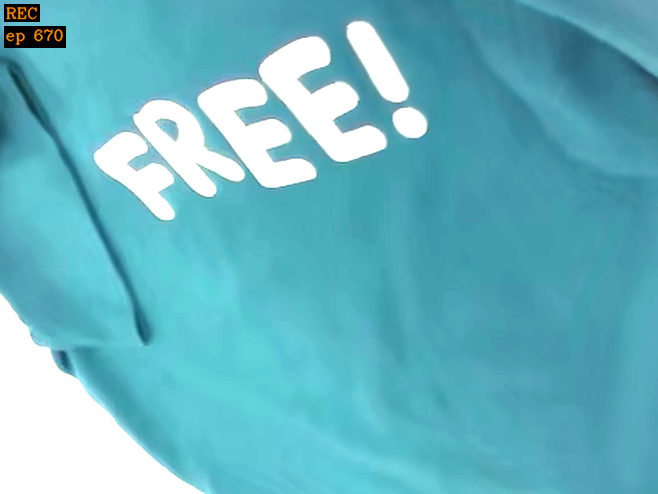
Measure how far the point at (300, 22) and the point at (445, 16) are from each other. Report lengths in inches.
roughly 2.2 in
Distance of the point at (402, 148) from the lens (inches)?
roughly 14.2 in
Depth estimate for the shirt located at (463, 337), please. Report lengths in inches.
roughly 16.8 in
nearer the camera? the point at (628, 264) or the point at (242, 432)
the point at (628, 264)
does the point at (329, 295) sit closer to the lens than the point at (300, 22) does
no
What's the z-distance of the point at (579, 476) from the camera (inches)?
roughly 18.4 in
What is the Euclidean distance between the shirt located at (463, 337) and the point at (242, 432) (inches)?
roughly 7.7 in
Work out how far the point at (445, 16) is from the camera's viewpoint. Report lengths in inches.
roughly 12.3 in
